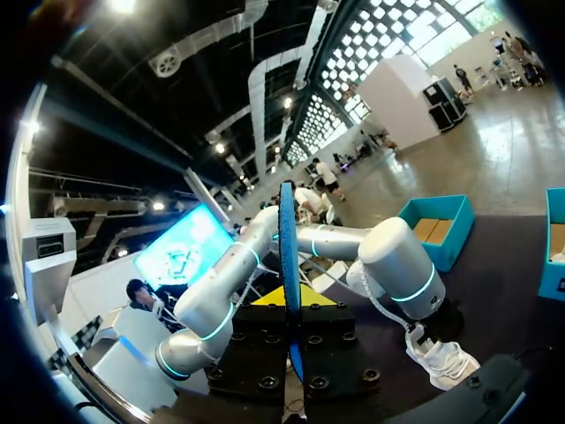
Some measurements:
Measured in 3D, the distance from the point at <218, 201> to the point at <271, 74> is 5.31 m.
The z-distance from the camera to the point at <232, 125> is 5.73 m.
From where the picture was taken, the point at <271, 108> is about 6.07 m away.
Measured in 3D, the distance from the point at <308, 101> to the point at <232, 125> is 3.36 m.
